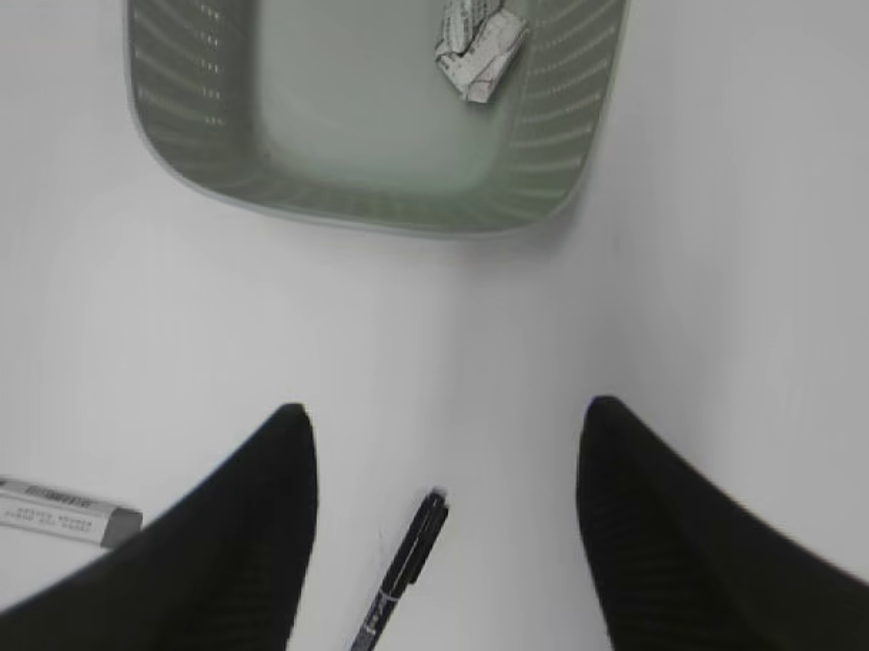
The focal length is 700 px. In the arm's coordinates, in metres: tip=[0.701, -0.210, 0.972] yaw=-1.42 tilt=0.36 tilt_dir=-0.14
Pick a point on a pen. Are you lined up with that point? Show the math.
Pen: pixel (425, 526)
Spot straight below the gripper: (397, 329)
Gap right in the picture ≈ 0.012 m
Gap up in the picture ≈ -0.090 m
Picture right, in the arm's axes = (cos(yaw), sin(yaw)) = (cos(-1.42), sin(-1.42)) = (0.150, -0.989)
Picture up, in the arm's axes = (-sin(yaw), cos(yaw)) = (0.989, 0.150)
Move = gap right × picture right + gap up × picture up = 0.012 × (0.150, -0.989) + (-0.090) × (0.989, 0.150) = (-0.087, -0.025) m
Goal = tip + move = (0.701, -0.210) + (-0.087, -0.025) = (0.614, -0.235) m
Distance to move = √((-0.087)² + (-0.025)²) = 0.091 m
Lined up (within 0.02 m)? 0.091 ≥ 0.02, so no
